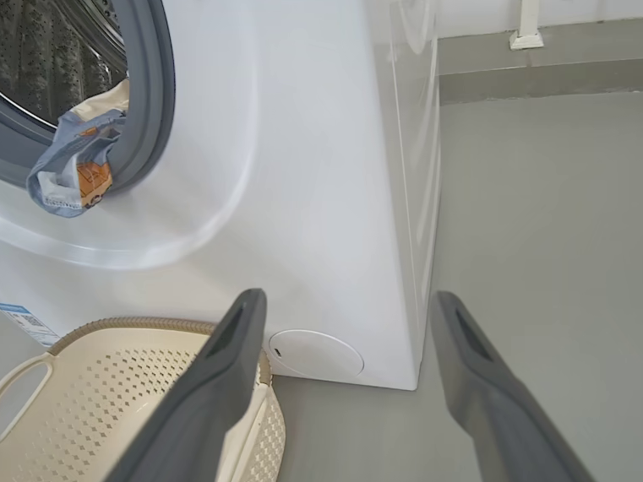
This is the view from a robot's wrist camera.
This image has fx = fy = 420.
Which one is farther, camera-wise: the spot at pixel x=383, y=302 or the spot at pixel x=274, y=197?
The spot at pixel x=383, y=302
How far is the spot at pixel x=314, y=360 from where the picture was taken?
18.1 in
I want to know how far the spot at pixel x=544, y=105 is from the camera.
33.6 in
